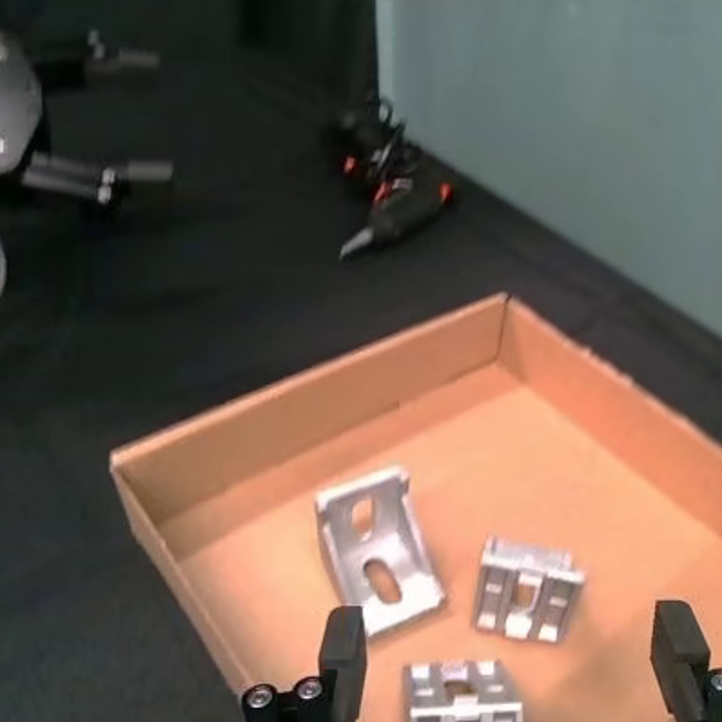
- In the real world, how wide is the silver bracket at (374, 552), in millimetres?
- About 36 mm across.
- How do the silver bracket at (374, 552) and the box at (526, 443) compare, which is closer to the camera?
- The silver bracket, I think.
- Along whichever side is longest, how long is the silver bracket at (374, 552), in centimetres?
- Roughly 5 cm at its longest.
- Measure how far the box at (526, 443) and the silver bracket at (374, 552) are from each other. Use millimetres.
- About 104 mm.
